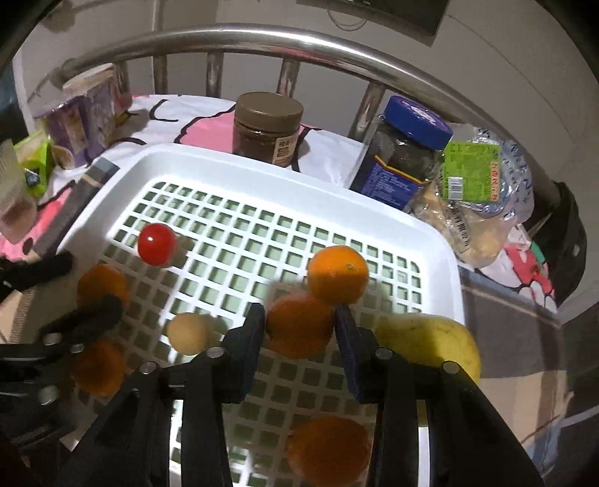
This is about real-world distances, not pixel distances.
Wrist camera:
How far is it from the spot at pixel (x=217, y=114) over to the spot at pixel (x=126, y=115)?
0.177 metres
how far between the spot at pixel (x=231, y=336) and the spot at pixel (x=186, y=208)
0.126 metres
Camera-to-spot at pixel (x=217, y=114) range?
0.292 metres
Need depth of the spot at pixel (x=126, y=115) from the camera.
0.260 metres
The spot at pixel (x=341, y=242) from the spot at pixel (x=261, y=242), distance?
0.065 metres
